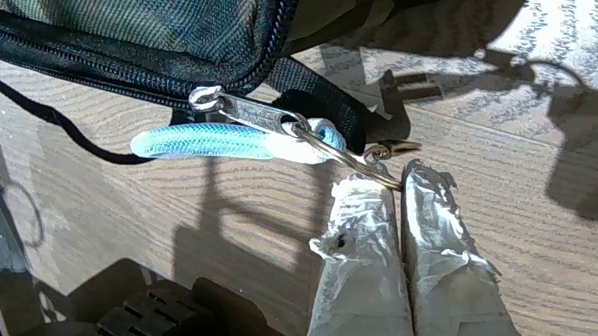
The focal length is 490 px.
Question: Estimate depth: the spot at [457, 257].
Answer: Somewhere near 3.3 in.

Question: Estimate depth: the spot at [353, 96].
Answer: Somewhere near 11.8 in.

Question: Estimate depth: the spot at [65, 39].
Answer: Somewhere near 6.5 in.

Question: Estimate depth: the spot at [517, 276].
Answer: Somewhere near 10.9 in.

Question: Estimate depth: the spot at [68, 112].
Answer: Somewhere near 19.0 in.

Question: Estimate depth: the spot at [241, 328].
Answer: Somewhere near 17.8 in.

